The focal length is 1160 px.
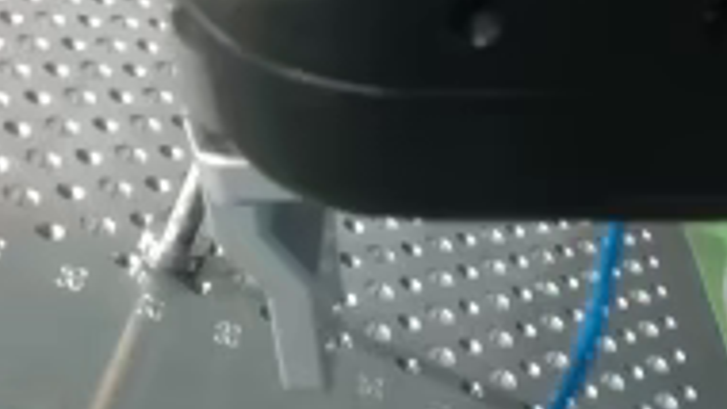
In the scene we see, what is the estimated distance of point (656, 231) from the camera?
464 mm

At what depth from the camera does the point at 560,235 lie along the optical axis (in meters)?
0.424

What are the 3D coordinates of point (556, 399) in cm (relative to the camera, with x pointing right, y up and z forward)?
(5.6, -5.7, 33.2)

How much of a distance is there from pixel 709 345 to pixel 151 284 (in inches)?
8.10

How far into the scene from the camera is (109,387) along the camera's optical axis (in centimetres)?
26.5

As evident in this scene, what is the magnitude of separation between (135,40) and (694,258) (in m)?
0.228

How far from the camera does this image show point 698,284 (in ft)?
1.443

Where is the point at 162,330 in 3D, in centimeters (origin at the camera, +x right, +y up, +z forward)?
(-4.9, -3.1, 28.9)

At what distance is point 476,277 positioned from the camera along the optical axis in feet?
1.229

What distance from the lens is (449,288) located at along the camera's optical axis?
36.1cm

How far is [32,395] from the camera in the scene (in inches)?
10.00

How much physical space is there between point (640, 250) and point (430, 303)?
128mm

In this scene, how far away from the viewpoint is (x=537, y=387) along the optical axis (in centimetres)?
33.6

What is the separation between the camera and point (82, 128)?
34.8 cm

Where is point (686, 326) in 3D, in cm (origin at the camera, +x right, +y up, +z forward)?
(11.6, -4.4, 40.8)

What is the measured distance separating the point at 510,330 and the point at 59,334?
0.465 feet

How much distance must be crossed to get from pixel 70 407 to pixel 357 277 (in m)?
0.111
